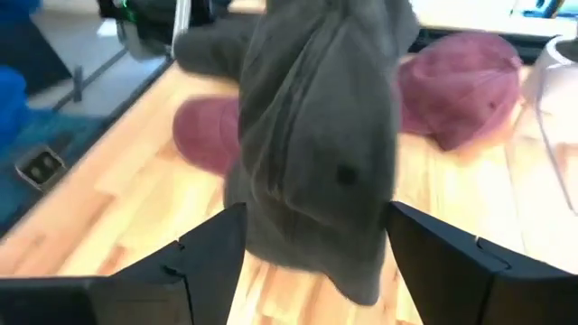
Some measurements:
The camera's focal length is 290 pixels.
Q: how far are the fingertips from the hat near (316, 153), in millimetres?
24 mm

